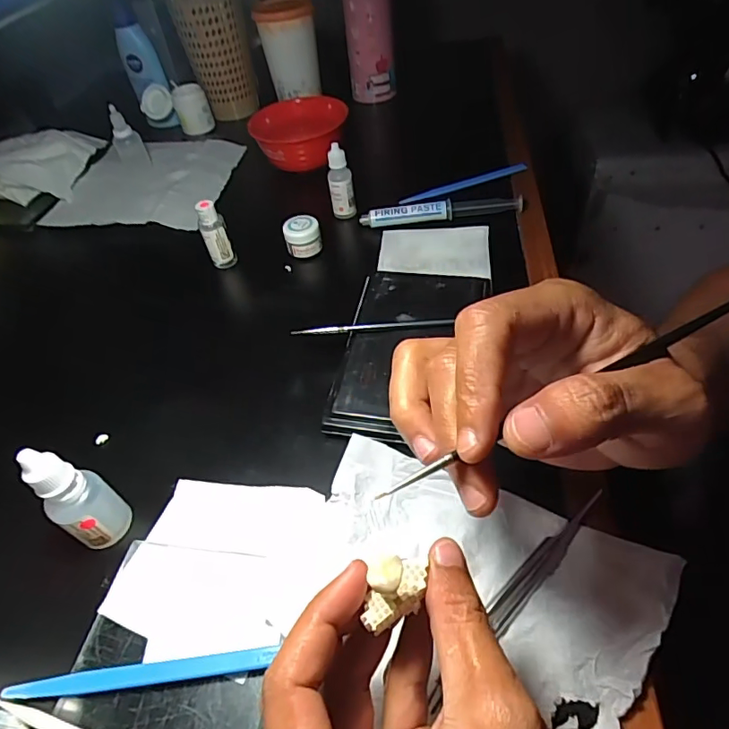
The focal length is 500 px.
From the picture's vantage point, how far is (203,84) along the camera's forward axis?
2.170ft

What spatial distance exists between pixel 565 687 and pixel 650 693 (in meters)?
0.037

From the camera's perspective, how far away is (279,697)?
154mm

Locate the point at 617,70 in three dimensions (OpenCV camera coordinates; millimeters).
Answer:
(516, -600, 1022)

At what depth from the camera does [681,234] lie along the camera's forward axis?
113.8 cm

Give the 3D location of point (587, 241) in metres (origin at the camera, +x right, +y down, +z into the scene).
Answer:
(0.526, -0.291, 1.186)

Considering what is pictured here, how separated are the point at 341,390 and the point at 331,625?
176mm

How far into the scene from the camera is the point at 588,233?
1.176m

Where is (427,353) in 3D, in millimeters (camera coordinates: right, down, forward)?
(26, -5, 209)

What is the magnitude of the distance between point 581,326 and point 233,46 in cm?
64.7

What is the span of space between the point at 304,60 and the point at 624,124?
0.735 metres

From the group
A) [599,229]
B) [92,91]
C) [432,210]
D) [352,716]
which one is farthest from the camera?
[599,229]

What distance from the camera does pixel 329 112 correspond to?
22.88 inches

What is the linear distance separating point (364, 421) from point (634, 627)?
174mm

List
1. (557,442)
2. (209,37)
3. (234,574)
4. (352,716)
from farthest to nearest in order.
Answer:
(209,37) → (234,574) → (352,716) → (557,442)

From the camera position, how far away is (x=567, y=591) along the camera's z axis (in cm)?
24.9

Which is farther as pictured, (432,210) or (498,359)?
(432,210)

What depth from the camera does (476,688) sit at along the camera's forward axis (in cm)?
15.2

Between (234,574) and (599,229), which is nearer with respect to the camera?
(234,574)

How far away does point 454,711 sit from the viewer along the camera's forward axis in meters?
0.152

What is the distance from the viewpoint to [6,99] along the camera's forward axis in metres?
0.761

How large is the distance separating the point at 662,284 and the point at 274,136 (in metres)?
1.013

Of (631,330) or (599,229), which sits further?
(599,229)
